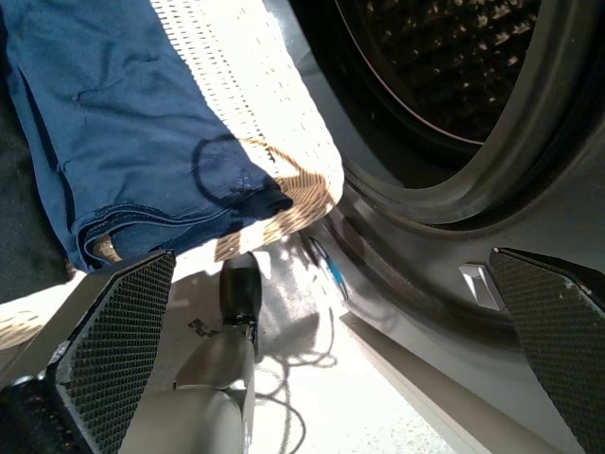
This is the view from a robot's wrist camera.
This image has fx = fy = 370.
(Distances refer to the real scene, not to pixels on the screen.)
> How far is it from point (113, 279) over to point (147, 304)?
1.3 centimeters.
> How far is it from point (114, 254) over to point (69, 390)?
24.0 centimeters.
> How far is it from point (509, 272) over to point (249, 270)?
53.5 centimeters.
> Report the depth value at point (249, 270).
60.8 centimeters.
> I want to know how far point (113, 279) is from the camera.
8.0 centimeters.
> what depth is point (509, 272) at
9.4 centimeters.
